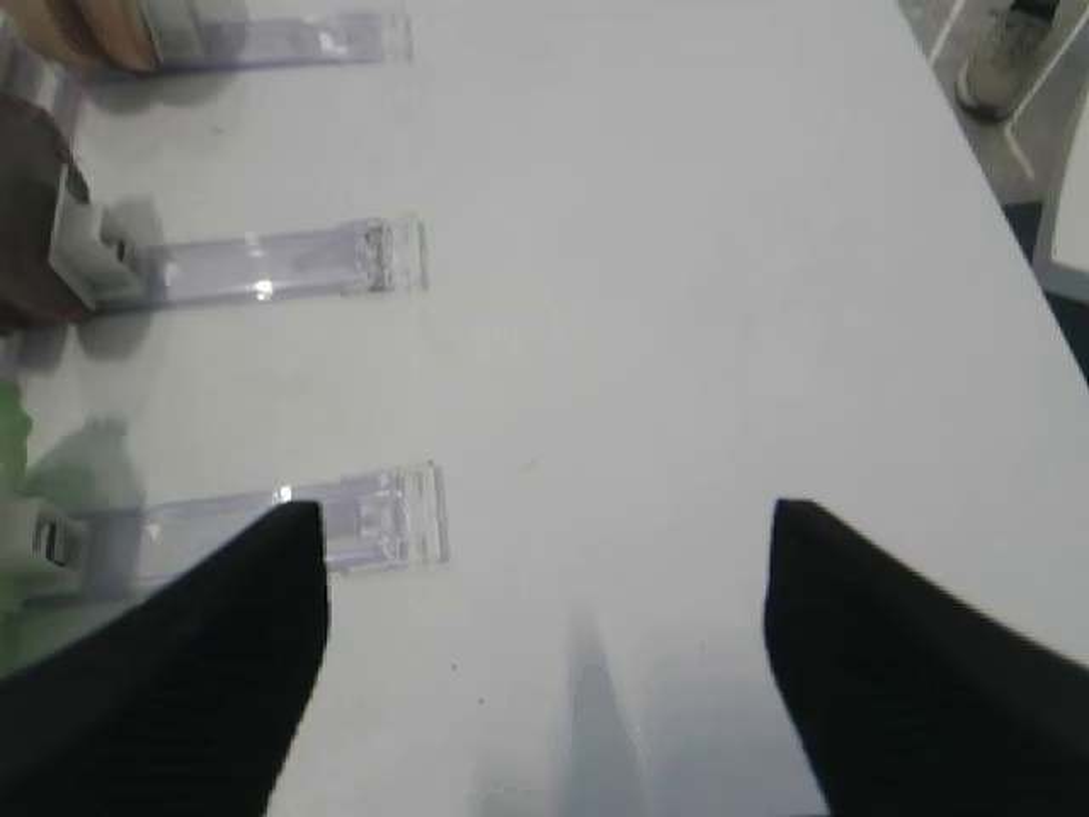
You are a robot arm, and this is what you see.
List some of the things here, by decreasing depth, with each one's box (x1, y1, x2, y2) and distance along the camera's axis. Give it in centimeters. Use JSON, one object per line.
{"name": "clear plastic strip", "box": [145, 0, 412, 71], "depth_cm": 41.2}
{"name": "clear plastic strip", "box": [99, 216, 429, 313], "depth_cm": 37.3}
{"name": "clear plastic strip", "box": [75, 463, 449, 599], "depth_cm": 31.3}
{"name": "green object", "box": [0, 381, 32, 494], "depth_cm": 29.4}
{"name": "green object", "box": [0, 577, 20, 679], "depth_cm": 28.4}

